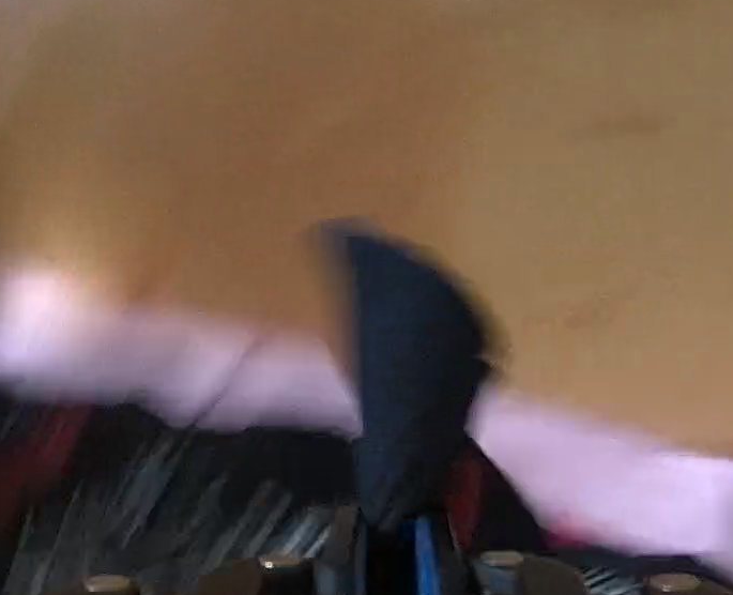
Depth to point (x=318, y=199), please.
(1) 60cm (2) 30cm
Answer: 2
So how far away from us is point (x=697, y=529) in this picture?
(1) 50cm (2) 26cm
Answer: 2
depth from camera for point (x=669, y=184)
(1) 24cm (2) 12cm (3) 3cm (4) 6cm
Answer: 1
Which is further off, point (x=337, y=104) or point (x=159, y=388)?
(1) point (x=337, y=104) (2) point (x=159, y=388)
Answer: 2
